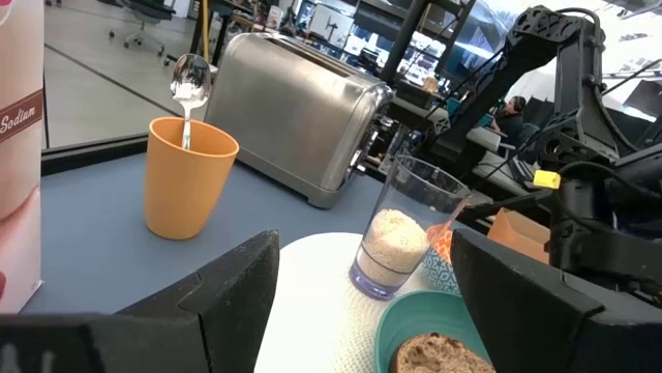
[request] How far away along the pointing direction is the metal spoon located at [190, 88] from the gripper fingertips?
a) 51.0 centimeters b) 25.0 centimeters
[reply] b
[request] According to the camera on the gripper, do we move up or down to point at the metal spoon located at [190, 88]?
a) down b) up
[reply] b
[request] How far laterally do the gripper fingers have to travel to be aligned with the metal spoon located at [190, 88]?
a) left 15.4 centimeters b) right 15.4 centimeters
[reply] a
